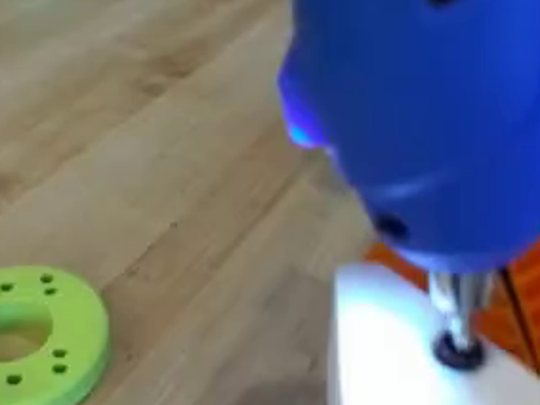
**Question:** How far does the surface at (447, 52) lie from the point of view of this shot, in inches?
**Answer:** About 4.1 inches.

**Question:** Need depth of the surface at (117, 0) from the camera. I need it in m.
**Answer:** About 0.660 metres.

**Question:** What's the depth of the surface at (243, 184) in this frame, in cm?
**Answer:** About 45.9 centimetres.

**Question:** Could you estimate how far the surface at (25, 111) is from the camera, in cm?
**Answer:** About 50.7 centimetres.

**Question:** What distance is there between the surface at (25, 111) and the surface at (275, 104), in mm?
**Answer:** About 183 millimetres.

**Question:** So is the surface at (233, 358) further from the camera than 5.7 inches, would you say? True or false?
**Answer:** True.

